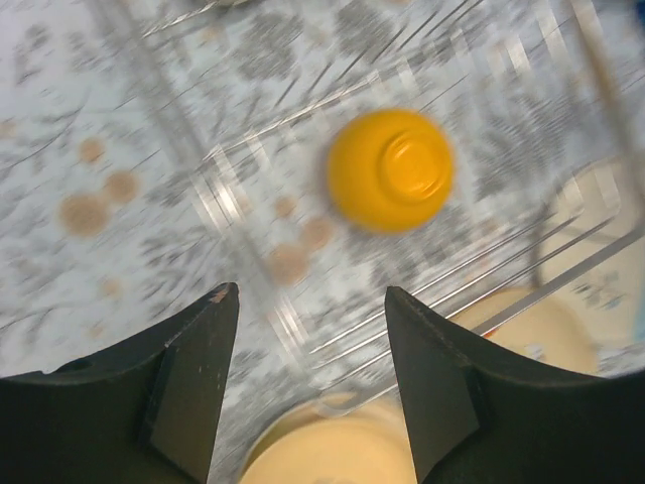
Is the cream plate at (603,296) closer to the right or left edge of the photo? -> right
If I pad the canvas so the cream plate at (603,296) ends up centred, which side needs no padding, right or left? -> left
